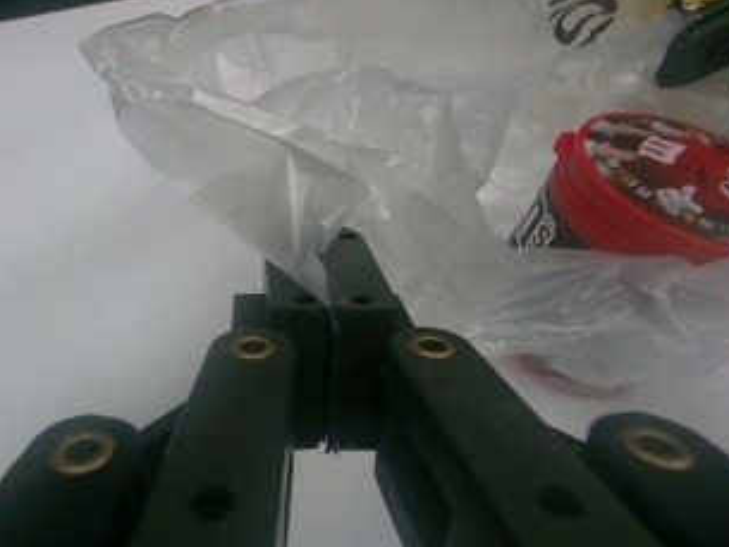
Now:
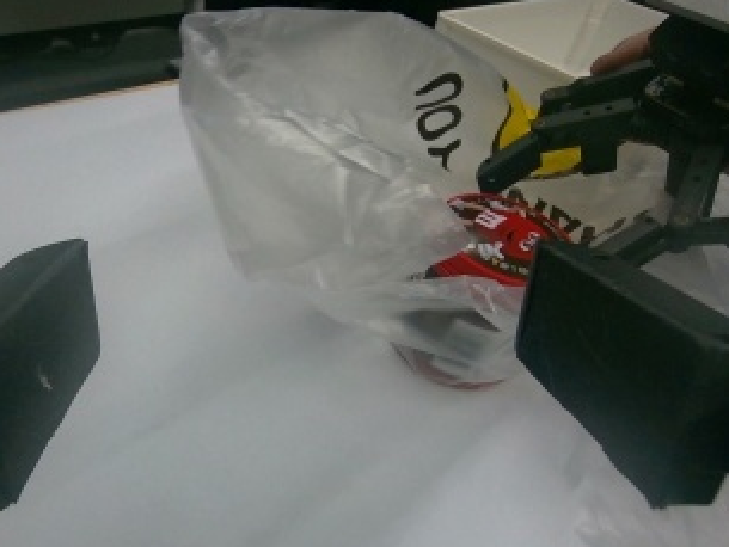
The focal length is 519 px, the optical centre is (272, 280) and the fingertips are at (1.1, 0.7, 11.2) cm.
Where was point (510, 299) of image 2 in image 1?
[705, 287]
